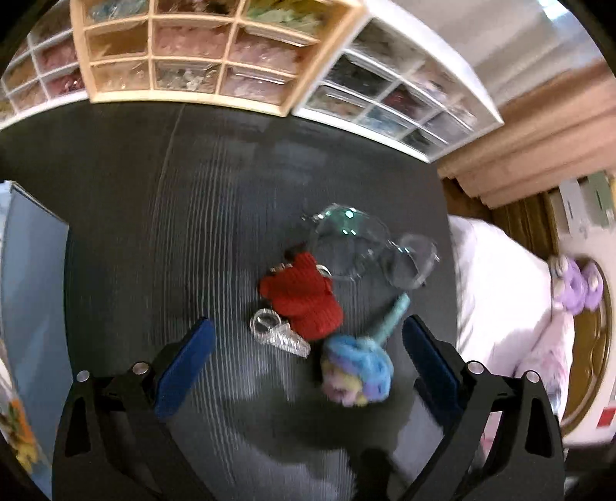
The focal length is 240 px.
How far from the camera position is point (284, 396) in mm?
139

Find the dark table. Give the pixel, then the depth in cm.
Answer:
(193, 200), 13.5 cm

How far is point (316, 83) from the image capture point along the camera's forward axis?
5.61 inches

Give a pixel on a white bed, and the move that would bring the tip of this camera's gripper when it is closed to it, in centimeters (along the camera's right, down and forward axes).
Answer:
(497, 305), offset (38.7, 6.9, 22.9)

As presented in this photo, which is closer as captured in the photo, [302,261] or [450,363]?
[450,363]

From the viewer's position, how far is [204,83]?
0.431ft

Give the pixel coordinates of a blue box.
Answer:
(31, 270)

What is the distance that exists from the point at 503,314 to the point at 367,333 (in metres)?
0.43

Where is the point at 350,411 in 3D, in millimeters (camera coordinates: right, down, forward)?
(35, 125, 157)

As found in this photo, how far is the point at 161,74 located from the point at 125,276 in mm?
145

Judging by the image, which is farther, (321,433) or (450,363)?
(321,433)

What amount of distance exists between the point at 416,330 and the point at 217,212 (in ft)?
0.43

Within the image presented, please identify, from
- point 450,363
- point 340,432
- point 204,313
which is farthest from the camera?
point 340,432

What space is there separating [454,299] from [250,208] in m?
0.24

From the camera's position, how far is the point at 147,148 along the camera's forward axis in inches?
4.91

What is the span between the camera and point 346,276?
17.3cm

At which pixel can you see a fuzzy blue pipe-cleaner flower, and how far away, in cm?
(360, 364), 12.3 cm

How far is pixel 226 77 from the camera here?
0.428 ft

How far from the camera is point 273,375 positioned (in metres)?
0.14

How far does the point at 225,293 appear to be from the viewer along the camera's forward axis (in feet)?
0.45

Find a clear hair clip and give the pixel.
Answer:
(275, 333)

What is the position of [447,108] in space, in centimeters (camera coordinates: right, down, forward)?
(12.8, -13.3, 15.9)
